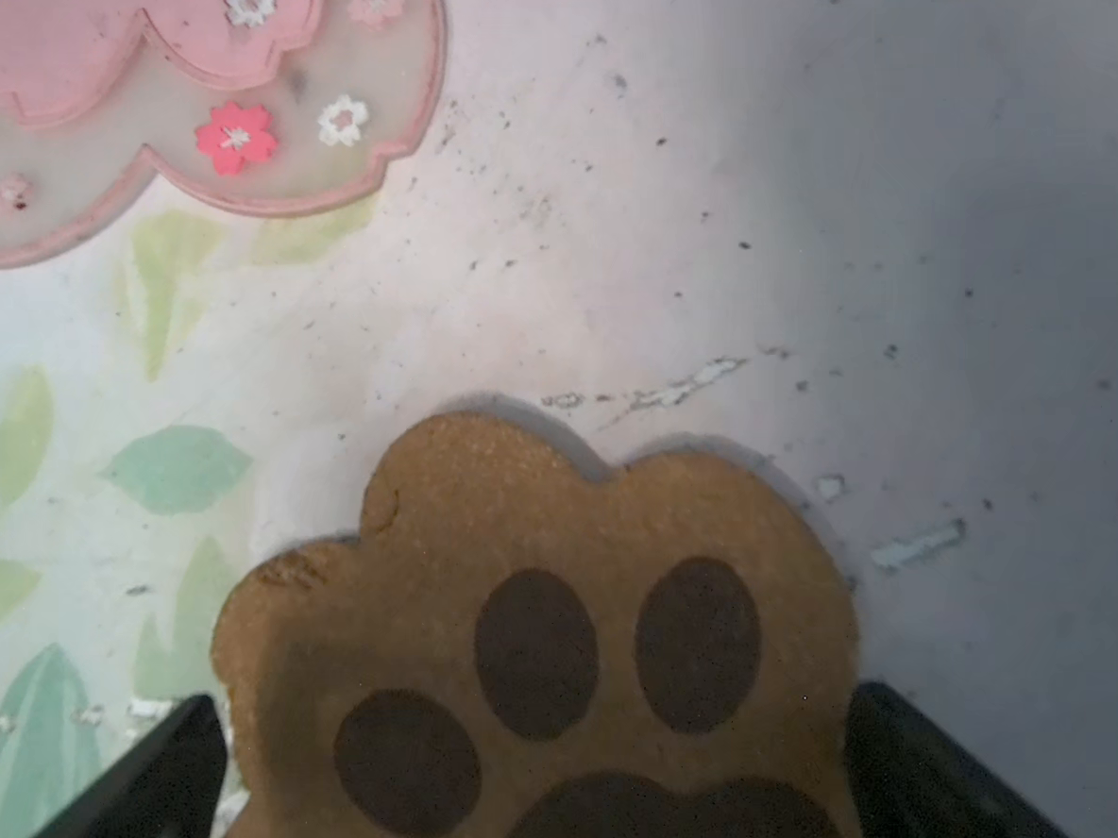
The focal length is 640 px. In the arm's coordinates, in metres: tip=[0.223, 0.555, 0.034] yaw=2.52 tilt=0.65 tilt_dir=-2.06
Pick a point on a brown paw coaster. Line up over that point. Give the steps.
Brown paw coaster: at (538, 649)
Where the gripper would land: (527, 695)
Offset right in the image ≈ 0.003 m
Offset up in the image ≈ 0.007 m
Image right, in the arm's axes = (cos(yaw), sin(yaw)) = (cos(2.52), sin(2.52)) = (-0.813, 0.582)
Image up, in the arm's axes = (-sin(yaw), cos(yaw)) = (-0.582, -0.813)
Move = offset right × image right + offset up × image up = 0.003 × (-0.813, 0.582) + 0.007 × (-0.582, -0.813) = (-0.007, -0.004) m
New position = tip + move = (0.223, 0.555) + (-0.007, -0.004) = (0.216, 0.551) m
Distance to move = √((-0.007)² + (-0.004)²) = 0.008 m
Lined up before the move (within 0.02 m)? 0.008 < 0.02, so yes
